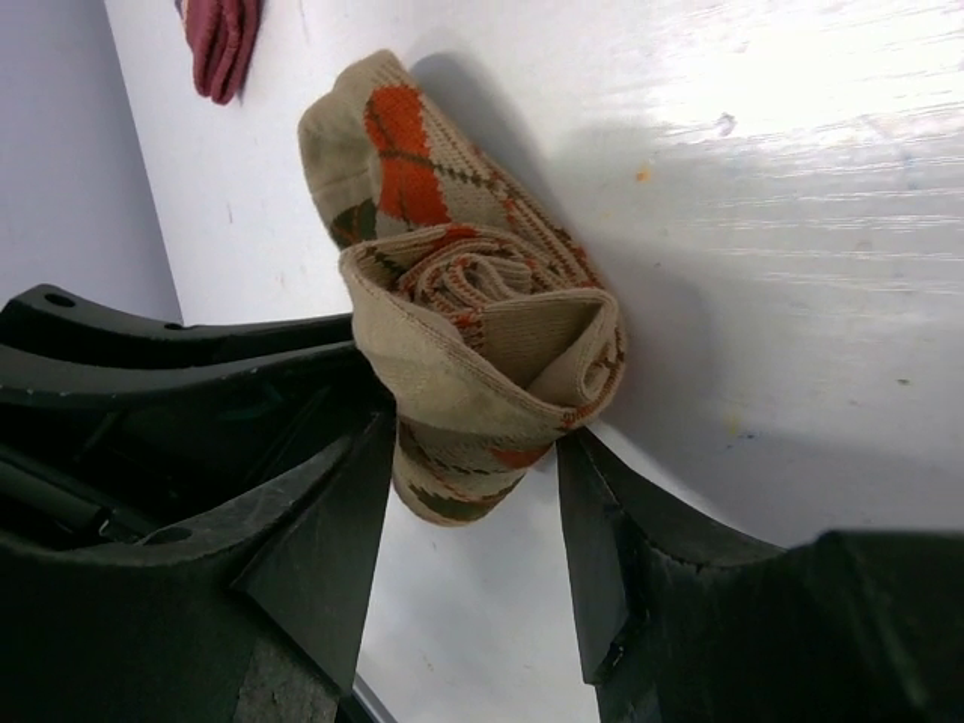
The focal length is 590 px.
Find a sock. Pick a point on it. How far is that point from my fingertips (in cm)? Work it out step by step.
Where the fingertips would meet: pixel (472, 431), depth ~ 14.9 cm
Sock: pixel (487, 323), depth ~ 12.4 cm
Forward = object depth - fingertip depth = 12.4 - 14.9 = -2.5 cm
Right of the fingertips ~ 0.4 cm
Down from the fingertips ~ -2.6 cm
Total distance = sqrt(forward**2 + right**2 + down**2) = sqrt((-2.5)**2 + 0.4**2 + (-2.6)**2) = 3.6 cm
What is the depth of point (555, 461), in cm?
17.5
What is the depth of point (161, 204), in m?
0.503
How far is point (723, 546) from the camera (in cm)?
7.2
